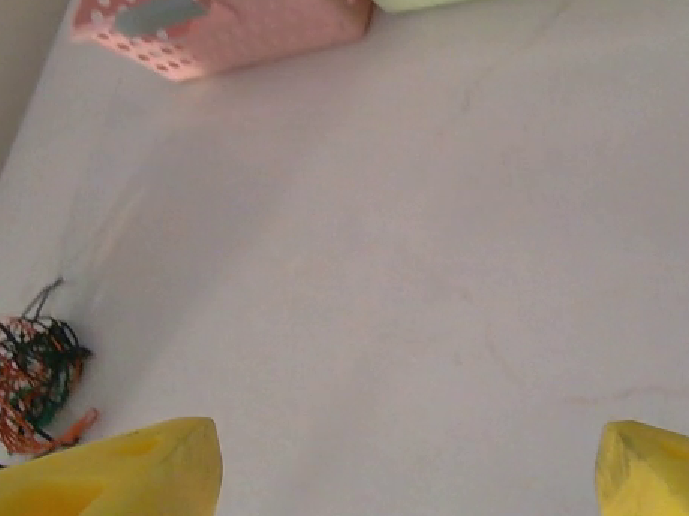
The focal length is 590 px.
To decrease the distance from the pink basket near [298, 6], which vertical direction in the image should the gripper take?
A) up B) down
A
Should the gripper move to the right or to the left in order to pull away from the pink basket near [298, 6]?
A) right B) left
A
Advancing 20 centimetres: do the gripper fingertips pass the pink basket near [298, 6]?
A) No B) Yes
A
